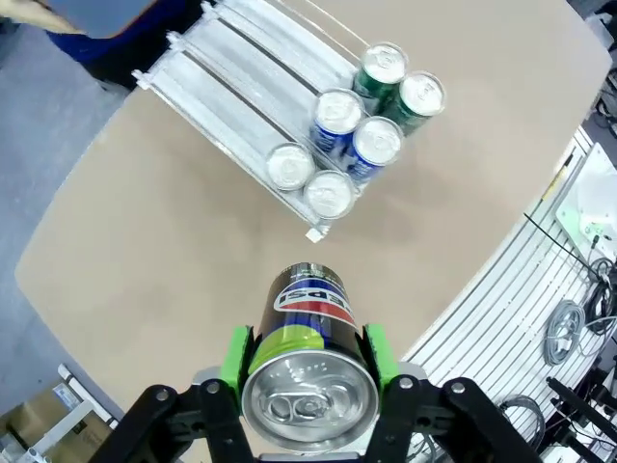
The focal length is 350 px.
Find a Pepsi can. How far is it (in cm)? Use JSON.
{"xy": [339, 108], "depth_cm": 34.3}
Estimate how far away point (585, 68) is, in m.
0.481
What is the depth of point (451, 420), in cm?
9.1
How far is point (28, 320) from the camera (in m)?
1.349
